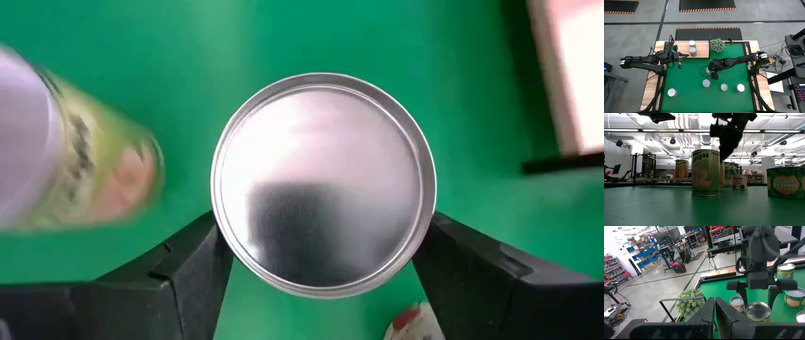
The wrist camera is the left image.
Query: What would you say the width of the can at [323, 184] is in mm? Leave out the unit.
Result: 69
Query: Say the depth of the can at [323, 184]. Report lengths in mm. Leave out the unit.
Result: 96
